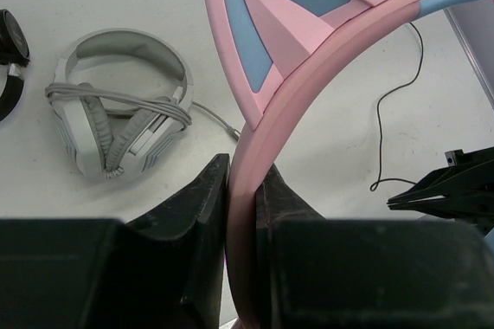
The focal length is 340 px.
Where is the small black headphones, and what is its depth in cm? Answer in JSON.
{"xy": [6, 42], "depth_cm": 41.3}
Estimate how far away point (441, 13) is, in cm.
71.1
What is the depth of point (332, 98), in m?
0.589
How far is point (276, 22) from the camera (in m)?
0.092
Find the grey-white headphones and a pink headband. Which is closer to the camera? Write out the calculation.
Grey-white headphones: pixel (100, 153), depth ~ 39.2 cm
Pink headband: pixel (306, 38), depth ~ 9.3 cm
Compare the depths: 9.3 < 39.2
Answer: pink headband
